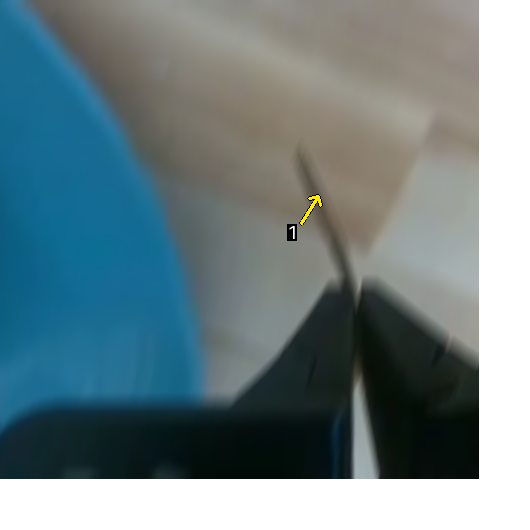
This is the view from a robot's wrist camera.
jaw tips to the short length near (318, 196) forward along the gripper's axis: 0.03 m
